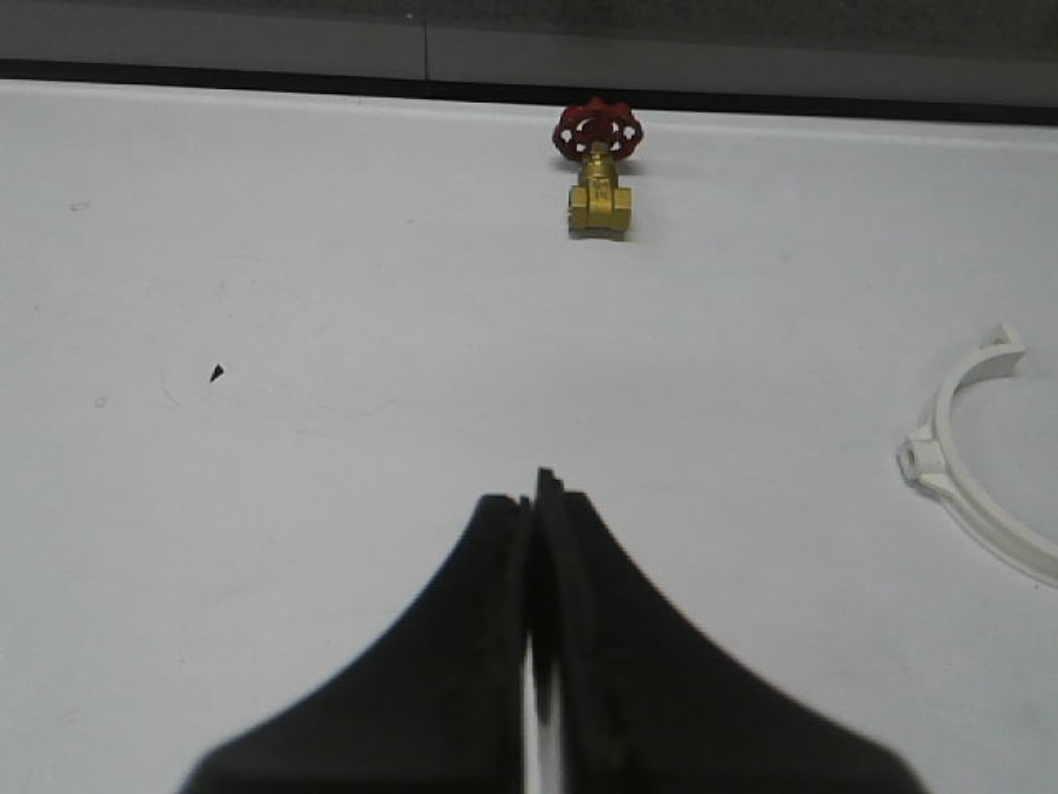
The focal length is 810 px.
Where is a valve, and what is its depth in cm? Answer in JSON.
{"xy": [597, 133], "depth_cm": 47.2}
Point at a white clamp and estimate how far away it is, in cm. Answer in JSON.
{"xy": [931, 462], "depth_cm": 35.7}
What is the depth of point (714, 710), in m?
0.067
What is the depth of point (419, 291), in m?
0.426
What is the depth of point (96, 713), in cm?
29.2
